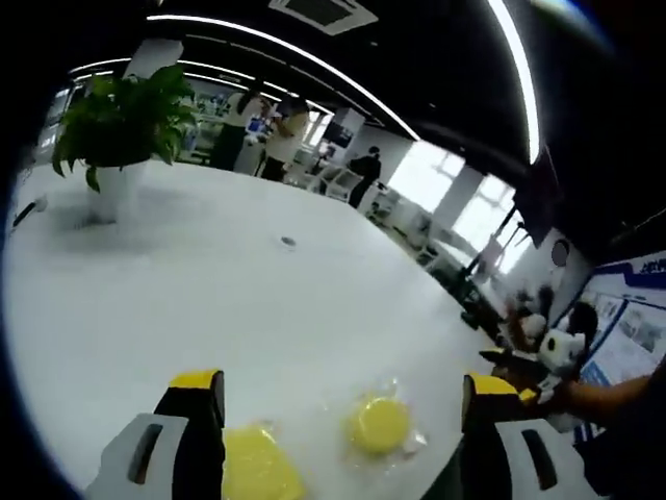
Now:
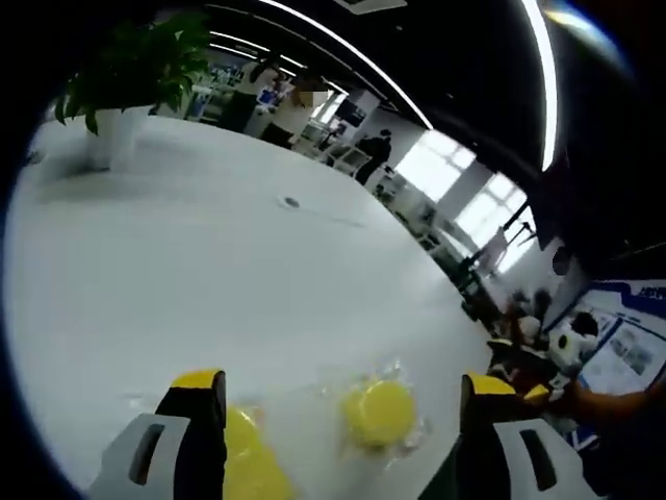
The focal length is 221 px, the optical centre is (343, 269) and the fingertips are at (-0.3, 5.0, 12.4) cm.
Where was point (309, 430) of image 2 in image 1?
[317, 442]
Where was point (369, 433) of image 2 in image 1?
[370, 443]
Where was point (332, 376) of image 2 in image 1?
[335, 397]
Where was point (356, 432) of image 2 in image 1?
[357, 442]
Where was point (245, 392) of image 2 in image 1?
[254, 414]
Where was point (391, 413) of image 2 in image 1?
[387, 424]
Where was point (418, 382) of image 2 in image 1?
[416, 396]
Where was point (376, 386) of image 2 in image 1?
[374, 403]
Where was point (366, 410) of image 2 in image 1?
[366, 424]
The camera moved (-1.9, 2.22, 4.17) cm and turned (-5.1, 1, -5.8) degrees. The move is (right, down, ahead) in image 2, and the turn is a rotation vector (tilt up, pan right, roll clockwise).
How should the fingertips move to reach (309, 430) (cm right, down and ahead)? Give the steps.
Same point in image 1: (317, 442)
Lens distortion: too large to triangulate
Depth ≈ 16.9 cm
Right of the camera ≈ -3.3 cm
Down from the camera ≈ 15.5 cm
Offset = (right, down, depth) - fingertips = (-3.3, 15.5, 16.9) - (-0.3, 5.0, 12.4) = (-3.0, 10.5, 4.5) cm
Between the fingers? no
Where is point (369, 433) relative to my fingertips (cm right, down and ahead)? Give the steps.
Same point in image 1: (370, 443)
Lens distortion: too large to triangulate
Depth ≈ 16.8 cm
Right of the camera ≈ 2.5 cm
Down from the camera ≈ 15.7 cm
Offset = (right, down, depth) - fingertips = (2.5, 15.7, 16.8) - (-0.3, 5.0, 12.4) = (2.8, 10.7, 4.4) cm
Between the fingers? no
